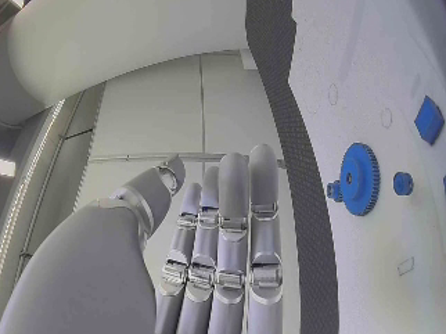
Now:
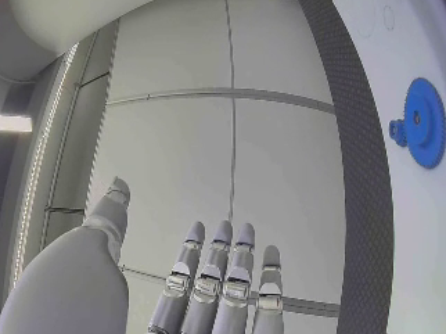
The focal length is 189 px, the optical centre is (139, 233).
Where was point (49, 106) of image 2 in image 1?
[32, 153]
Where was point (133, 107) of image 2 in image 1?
[112, 166]
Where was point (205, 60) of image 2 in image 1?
[180, 126]
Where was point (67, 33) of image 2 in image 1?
[57, 87]
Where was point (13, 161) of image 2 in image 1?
out of view
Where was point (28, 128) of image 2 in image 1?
[10, 172]
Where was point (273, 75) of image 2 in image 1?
[241, 139]
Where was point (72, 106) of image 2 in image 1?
[54, 157]
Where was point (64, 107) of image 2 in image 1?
[46, 157]
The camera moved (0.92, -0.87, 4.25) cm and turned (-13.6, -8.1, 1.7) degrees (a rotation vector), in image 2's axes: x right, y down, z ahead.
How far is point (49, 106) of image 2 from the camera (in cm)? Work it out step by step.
Same point in image 1: (32, 153)
Lens distortion: too large to triangulate
Depth by eye: about 142.5 cm
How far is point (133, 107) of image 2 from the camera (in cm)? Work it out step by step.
Same point in image 1: (112, 166)
Lens distortion: too large to triangulate
Depth by eye: about 114.4 cm
